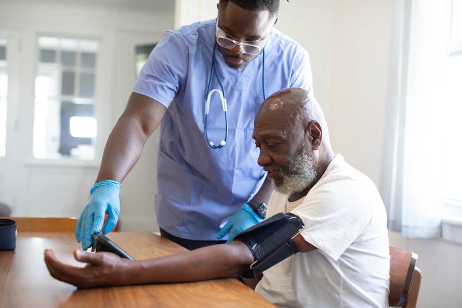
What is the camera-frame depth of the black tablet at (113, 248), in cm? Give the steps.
Edge pixels: (91, 249), (134, 258)
Physical size across the view ≈ 9.1 cm
Apparent size = √((134 − 91)² + (258 − 249)²) = 44 px
Focal length ≈ 450 px
Depth = focal length × physical size ÷ apparent size = 450 × 9.1 ÷ 44 = 93.1 cm
